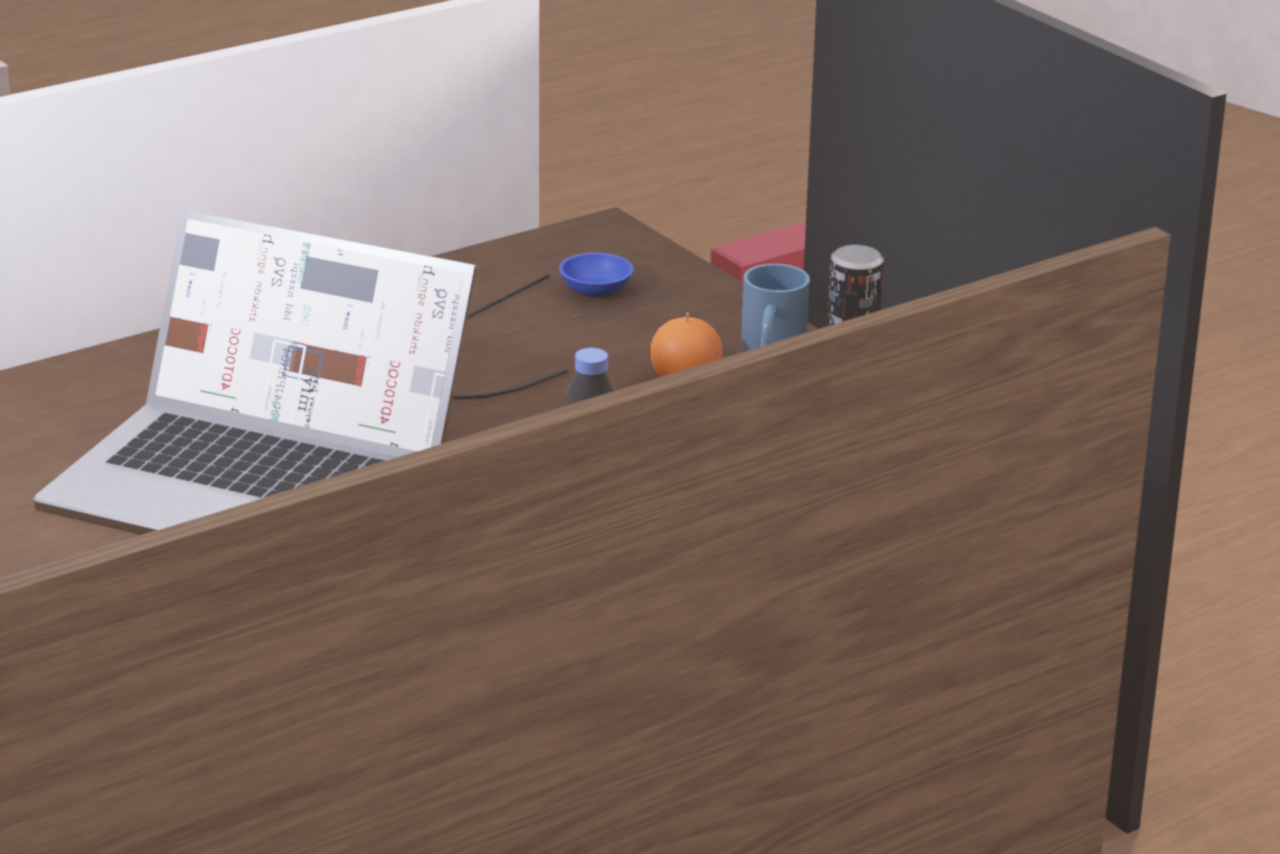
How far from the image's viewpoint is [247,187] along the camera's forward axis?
331.9cm

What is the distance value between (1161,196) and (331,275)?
0.871 m

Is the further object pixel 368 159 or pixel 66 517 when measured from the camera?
pixel 368 159

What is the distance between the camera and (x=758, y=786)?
2.633 metres

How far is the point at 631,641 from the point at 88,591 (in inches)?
20.59

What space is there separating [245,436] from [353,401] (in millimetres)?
112

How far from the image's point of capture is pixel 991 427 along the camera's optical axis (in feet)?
8.599

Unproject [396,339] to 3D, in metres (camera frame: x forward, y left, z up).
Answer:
(2.843, 0.235, 0.084)

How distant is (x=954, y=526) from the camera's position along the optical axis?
104.16 inches

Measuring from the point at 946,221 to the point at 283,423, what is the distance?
88.7 centimetres

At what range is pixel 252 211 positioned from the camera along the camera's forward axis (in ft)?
10.945

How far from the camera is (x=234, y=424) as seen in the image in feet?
9.492

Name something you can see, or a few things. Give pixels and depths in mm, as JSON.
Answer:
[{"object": "mug", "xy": [773, 304], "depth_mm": 2978}, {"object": "laptop", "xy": [275, 374], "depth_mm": 2884}]

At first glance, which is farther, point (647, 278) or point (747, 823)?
point (647, 278)

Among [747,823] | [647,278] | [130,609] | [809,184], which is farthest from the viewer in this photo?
[809,184]

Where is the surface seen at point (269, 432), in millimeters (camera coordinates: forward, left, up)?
(2880, 362, -5)

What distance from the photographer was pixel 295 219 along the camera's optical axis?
11.071ft

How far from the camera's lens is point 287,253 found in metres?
2.883
